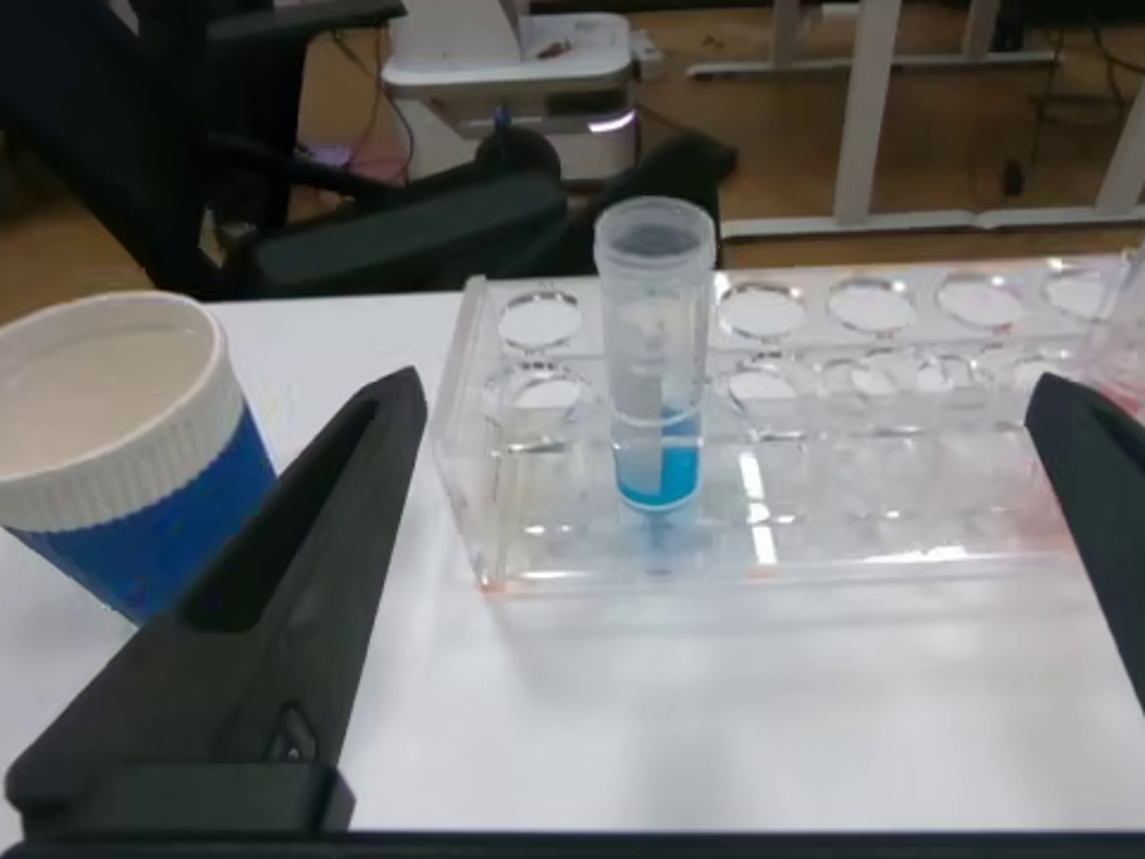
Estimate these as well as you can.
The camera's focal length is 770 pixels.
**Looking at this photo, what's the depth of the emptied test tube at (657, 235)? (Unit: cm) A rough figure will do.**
Approx. 19cm

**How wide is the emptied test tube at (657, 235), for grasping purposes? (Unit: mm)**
Approx. 26mm

